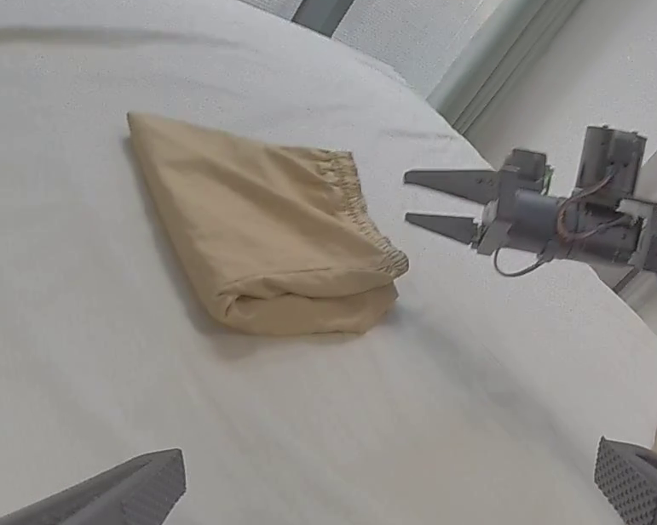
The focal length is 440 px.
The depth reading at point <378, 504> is 289 millimeters.
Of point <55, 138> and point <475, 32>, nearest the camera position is point <55, 138>.
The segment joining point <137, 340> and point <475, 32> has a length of 2012 millimeters.
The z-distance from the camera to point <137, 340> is 287 millimeters.
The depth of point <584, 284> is 941 millimeters.
